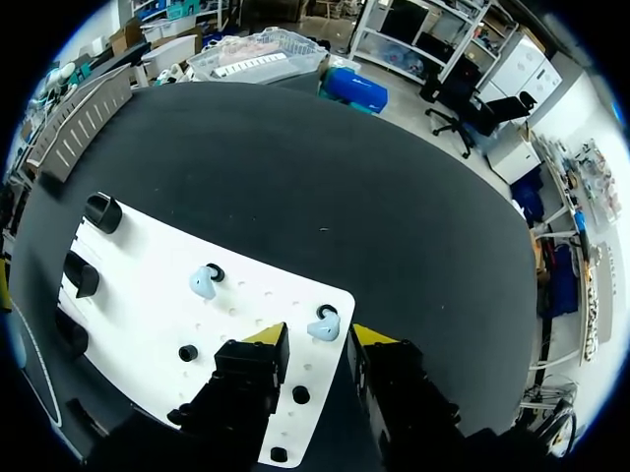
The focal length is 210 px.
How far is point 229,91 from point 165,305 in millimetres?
280

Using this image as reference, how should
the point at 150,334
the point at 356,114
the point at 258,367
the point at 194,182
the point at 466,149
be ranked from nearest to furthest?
the point at 258,367 < the point at 150,334 < the point at 194,182 < the point at 356,114 < the point at 466,149

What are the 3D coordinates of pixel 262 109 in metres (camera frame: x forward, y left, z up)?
(0.207, 0.070, 0.168)

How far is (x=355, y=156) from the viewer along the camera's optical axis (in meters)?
0.204

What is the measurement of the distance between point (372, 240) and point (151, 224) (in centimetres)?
19.2

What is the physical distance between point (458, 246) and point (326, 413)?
21.0 cm

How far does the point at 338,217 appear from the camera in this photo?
17.5cm

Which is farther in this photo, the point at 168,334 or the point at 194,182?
the point at 194,182

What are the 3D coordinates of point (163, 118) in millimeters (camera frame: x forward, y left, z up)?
(182, 212, 176)

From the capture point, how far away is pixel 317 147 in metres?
0.198

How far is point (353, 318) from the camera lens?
0.492 feet

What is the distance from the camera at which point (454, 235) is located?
0.651 feet

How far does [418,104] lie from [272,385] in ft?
8.647

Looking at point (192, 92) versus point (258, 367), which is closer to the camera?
point (258, 367)

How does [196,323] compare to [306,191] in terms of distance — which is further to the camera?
[306,191]

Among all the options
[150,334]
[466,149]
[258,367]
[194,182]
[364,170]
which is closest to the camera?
[258,367]

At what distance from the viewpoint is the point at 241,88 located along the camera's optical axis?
8.61 inches

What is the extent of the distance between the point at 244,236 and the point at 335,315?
9.3 centimetres

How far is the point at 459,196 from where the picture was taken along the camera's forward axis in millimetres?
223

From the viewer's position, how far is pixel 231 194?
164 millimetres

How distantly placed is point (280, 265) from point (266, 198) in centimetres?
6.0

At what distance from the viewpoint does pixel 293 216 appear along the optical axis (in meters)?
0.168

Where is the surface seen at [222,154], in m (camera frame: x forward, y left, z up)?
(0.176, 0.095, 0.092)
